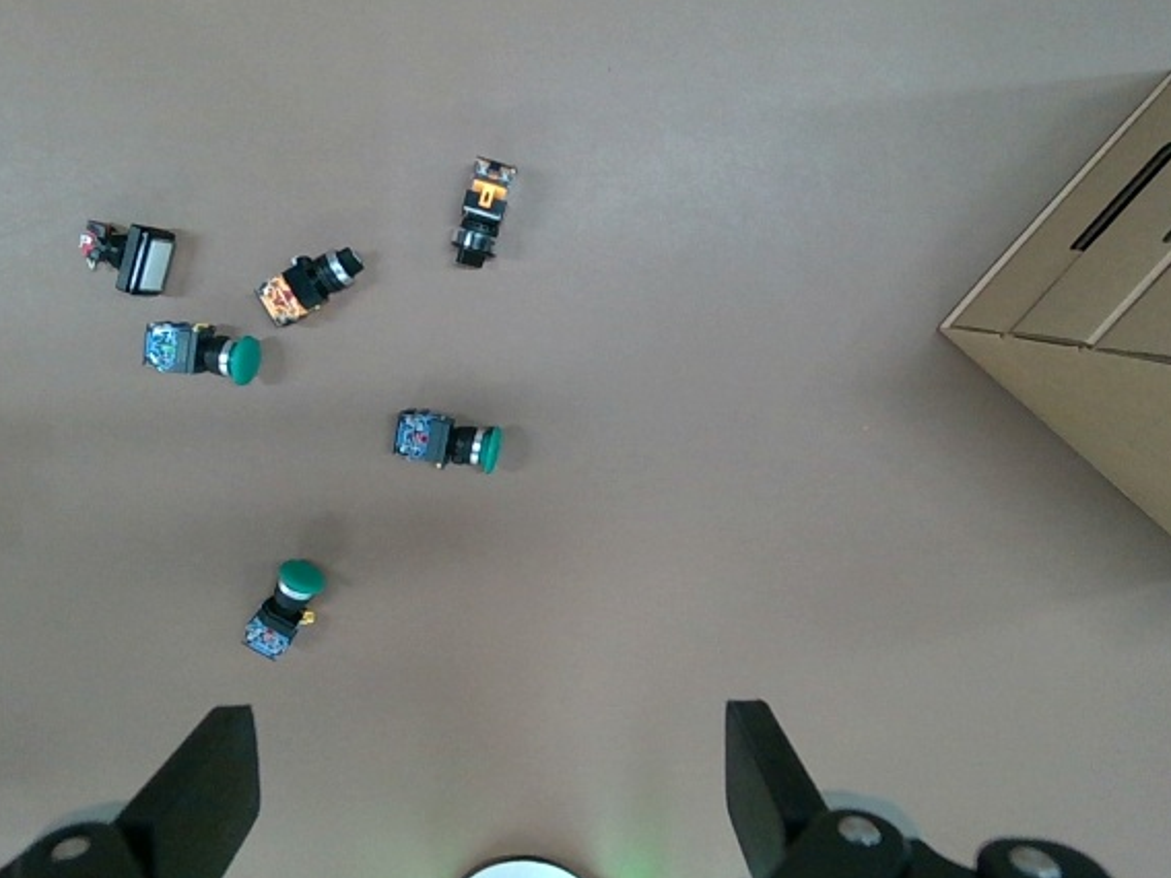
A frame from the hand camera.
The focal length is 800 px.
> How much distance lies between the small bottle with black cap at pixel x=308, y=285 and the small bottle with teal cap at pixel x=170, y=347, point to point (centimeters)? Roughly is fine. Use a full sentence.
Between the small bottle with black cap at pixel x=308, y=285 and the small bottle with teal cap at pixel x=170, y=347, the distance is 11 cm.
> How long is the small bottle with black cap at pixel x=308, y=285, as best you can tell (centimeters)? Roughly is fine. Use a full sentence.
Based on the photo, the length of the small bottle with black cap at pixel x=308, y=285 is estimated at 8 cm.
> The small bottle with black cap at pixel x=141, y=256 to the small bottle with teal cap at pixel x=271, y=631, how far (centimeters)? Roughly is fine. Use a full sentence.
As the crow flies, the small bottle with black cap at pixel x=141, y=256 to the small bottle with teal cap at pixel x=271, y=631 is 30 cm.
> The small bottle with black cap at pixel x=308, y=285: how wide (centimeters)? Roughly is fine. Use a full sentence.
The small bottle with black cap at pixel x=308, y=285 is approximately 4 cm in width.
